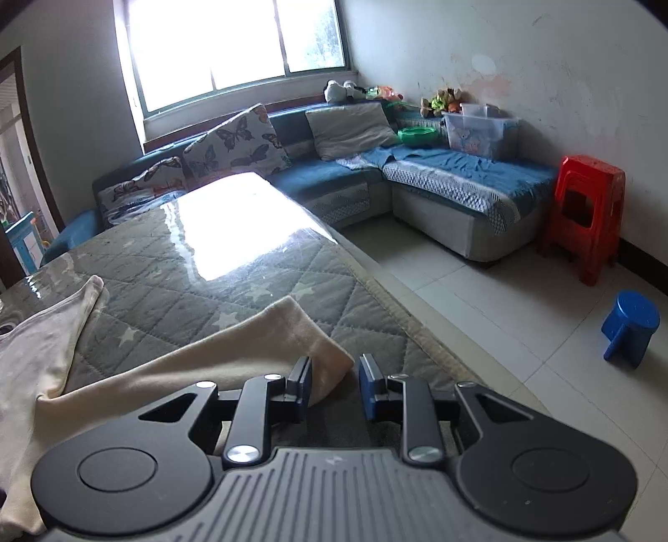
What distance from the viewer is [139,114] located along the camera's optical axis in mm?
1754

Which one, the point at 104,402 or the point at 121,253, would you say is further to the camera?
the point at 121,253

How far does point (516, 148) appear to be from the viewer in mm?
1426

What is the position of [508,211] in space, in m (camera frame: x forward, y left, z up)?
(1.078, -0.699, 0.314)

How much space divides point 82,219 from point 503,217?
2.120m

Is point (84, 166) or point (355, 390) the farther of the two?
point (84, 166)

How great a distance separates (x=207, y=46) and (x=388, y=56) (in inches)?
63.22

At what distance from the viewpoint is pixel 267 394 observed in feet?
0.278

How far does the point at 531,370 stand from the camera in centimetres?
83.9

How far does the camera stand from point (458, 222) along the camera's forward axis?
4.206ft

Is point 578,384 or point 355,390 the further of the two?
point 578,384

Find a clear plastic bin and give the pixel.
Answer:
[480,133]

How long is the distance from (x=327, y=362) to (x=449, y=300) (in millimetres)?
1129

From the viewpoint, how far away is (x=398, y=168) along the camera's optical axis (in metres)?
1.500

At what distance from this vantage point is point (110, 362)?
0.195 meters

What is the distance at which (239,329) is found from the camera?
16.5 centimetres

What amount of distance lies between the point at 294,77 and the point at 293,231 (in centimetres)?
279.6

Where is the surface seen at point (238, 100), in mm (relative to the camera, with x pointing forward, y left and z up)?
(2232, 827, 1633)
